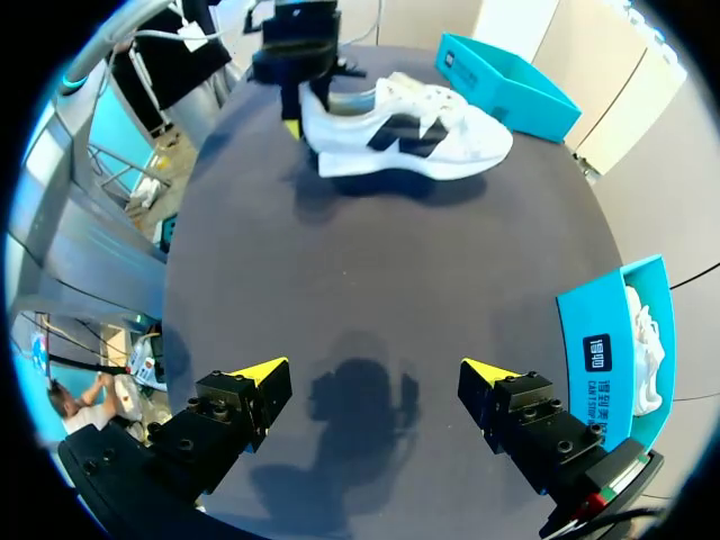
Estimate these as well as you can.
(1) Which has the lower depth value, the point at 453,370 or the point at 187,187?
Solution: The point at 453,370.
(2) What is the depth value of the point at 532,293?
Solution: Approx. 310 millimeters.
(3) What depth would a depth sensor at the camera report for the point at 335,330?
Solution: Approx. 282 millimeters.
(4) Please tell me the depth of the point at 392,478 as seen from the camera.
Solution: Approx. 225 millimeters.
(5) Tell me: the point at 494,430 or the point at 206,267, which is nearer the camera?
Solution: The point at 494,430.
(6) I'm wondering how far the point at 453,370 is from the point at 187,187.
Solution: Approx. 566 millimeters.
